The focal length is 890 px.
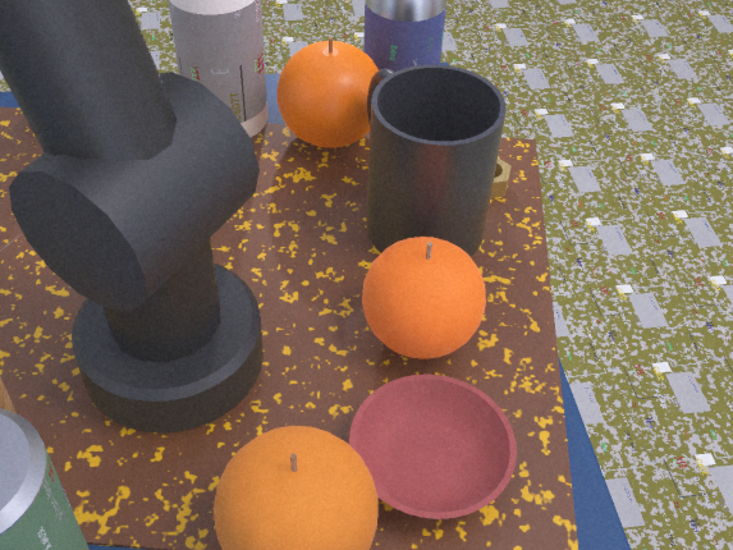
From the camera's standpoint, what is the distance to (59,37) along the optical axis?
312 mm

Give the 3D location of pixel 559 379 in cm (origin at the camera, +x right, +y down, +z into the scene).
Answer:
(10.2, 5.5, 47.1)

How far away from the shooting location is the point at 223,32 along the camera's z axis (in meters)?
0.534

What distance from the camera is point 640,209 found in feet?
5.288

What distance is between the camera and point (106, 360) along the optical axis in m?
0.426

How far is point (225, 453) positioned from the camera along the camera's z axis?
0.433 m

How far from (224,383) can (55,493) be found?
141mm

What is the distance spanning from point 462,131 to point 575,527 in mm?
234

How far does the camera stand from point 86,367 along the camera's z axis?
1.395ft

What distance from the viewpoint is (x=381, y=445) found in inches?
17.08

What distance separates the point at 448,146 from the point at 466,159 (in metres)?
0.015

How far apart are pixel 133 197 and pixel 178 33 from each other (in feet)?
0.786

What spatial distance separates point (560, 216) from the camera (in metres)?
1.592

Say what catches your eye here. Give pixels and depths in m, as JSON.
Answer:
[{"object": "mug", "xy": [431, 170], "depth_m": 0.467}]

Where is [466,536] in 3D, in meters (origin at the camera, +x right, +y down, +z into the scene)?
(0.045, 0.120, 0.408)
